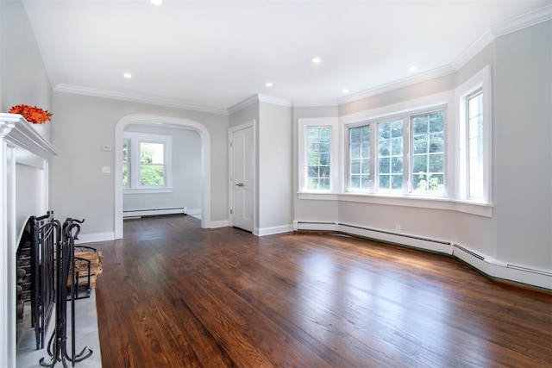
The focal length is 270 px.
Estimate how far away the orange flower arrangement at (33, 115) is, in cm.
184.1
